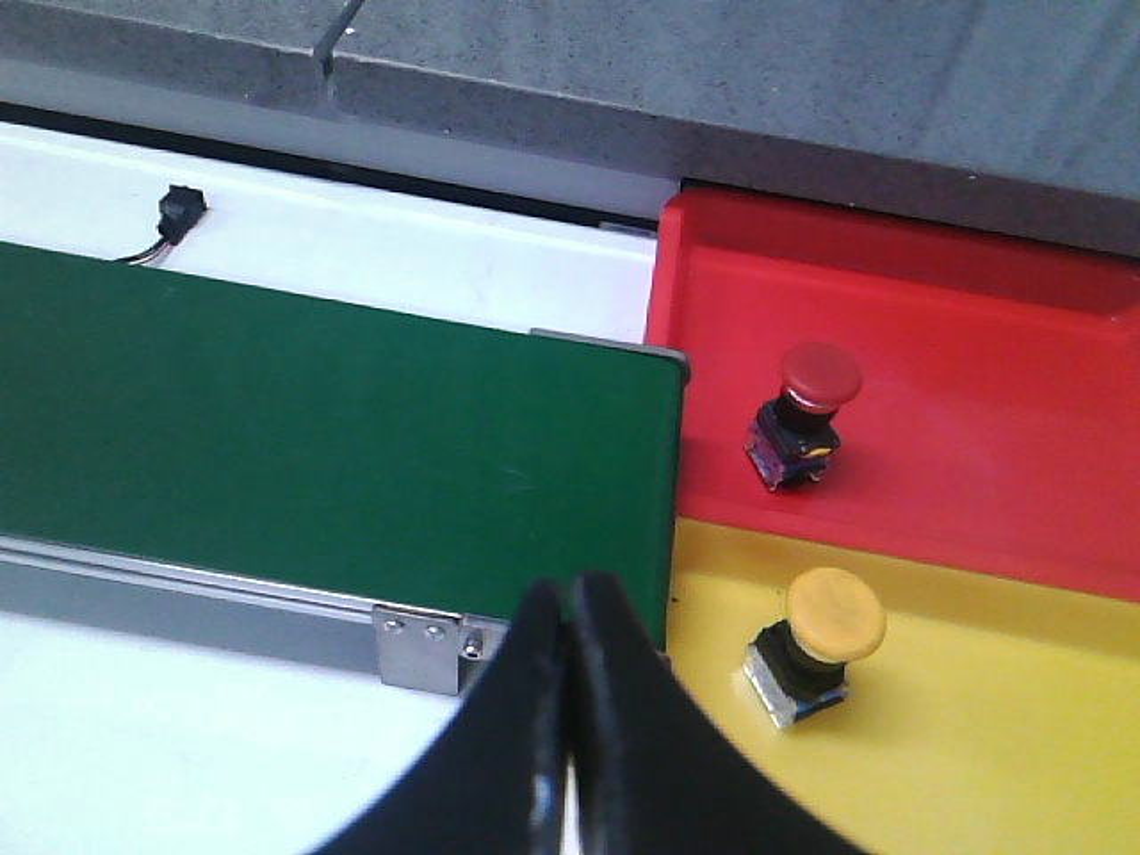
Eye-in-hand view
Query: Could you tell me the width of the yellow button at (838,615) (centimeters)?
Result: 3.6
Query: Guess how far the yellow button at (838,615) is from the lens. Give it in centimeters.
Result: 33.6
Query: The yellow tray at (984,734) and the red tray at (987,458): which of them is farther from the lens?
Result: red tray
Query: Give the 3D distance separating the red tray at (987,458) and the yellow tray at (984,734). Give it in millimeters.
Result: 161
